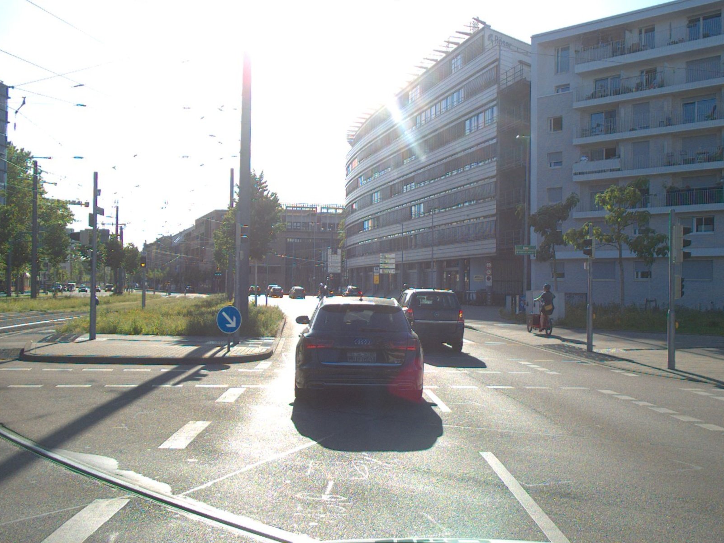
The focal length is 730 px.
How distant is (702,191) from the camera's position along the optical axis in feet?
168

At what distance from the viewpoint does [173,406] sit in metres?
9.76

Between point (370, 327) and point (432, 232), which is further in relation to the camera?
point (432, 232)

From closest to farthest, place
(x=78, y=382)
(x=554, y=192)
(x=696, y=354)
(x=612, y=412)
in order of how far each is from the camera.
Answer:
1. (x=612, y=412)
2. (x=78, y=382)
3. (x=696, y=354)
4. (x=554, y=192)

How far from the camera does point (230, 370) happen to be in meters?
15.0

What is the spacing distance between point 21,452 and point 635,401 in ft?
28.1

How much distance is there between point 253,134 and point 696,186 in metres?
38.0

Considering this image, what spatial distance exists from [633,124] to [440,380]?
152ft

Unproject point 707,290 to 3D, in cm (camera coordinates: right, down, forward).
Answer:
(2445, 125, 5066)

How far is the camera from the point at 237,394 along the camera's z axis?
11097 millimetres

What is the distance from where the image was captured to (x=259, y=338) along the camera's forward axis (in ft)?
76.9

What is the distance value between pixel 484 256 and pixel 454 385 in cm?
5399

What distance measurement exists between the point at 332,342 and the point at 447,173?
66.4 metres

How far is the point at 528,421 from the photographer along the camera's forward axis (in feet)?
29.2

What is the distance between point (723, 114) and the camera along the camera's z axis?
4938cm

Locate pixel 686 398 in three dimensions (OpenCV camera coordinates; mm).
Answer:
(5332, 1996, 11820)

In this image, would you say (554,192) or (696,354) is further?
(554,192)

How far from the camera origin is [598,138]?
182 ft

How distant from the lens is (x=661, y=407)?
10520 millimetres

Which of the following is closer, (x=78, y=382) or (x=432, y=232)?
(x=78, y=382)

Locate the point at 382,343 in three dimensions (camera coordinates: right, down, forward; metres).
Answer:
(0.26, 0.90, 9.57)

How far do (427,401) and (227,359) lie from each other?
7281mm

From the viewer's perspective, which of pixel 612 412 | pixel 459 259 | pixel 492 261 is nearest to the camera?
pixel 612 412
